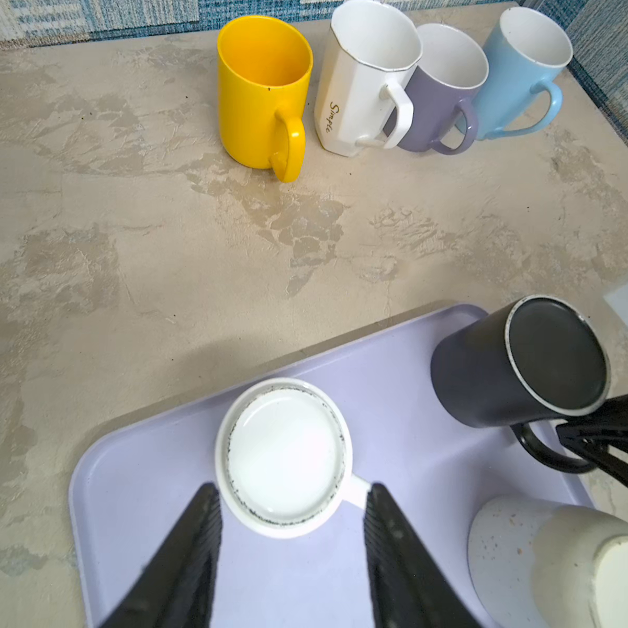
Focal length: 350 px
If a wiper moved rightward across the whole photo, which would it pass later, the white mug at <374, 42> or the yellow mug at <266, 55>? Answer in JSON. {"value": "the white mug"}
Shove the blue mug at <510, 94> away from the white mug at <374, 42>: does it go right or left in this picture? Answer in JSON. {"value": "right"}
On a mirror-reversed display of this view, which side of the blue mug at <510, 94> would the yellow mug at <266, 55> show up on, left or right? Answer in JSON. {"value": "right"}
